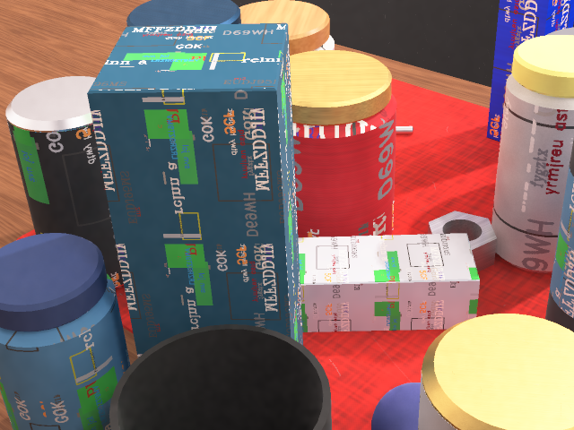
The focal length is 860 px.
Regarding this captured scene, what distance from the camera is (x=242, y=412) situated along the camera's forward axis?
1.300ft

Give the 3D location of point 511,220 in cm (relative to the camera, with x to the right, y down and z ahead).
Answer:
(13.5, 0.4, 51.8)

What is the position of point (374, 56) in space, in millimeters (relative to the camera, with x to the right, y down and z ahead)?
(84, -152, 826)

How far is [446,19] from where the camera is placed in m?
1.042

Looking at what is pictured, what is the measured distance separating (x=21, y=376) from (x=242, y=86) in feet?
0.559

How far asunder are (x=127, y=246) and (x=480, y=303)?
0.242 m

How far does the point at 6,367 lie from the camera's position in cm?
38.2

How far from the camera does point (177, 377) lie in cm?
37.4

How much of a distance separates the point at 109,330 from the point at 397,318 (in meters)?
0.174

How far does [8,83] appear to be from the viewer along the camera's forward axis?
81.3cm

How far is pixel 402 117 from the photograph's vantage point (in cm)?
71.3

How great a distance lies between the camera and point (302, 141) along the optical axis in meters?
0.497

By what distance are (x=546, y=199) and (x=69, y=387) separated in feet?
0.936

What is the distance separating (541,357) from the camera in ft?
0.979

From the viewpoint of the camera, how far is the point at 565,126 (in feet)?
1.542

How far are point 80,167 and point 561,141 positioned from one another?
268 mm

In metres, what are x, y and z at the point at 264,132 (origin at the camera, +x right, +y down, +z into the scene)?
(-0.009, -0.031, 0.322)
